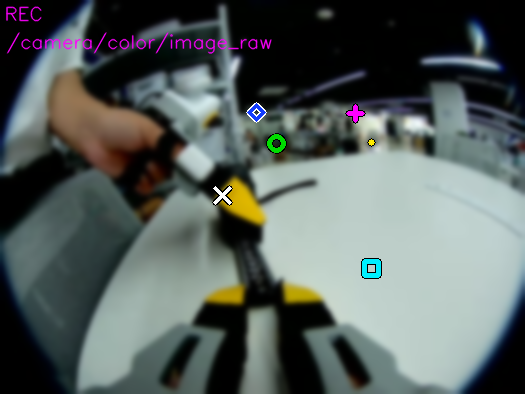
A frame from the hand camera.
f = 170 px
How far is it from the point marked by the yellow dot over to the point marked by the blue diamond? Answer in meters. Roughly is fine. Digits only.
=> 3.9
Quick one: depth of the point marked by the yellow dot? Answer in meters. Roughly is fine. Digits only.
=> 4.4
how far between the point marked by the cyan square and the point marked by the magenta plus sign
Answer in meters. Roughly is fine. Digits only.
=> 6.6
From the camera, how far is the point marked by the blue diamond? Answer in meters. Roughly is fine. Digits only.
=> 5.4
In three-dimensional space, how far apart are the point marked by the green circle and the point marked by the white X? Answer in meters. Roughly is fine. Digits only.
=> 5.6
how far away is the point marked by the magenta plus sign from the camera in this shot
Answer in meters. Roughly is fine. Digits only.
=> 5.0
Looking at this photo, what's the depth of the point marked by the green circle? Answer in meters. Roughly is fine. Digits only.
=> 5.4
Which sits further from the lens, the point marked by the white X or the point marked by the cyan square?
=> point marked by the white X
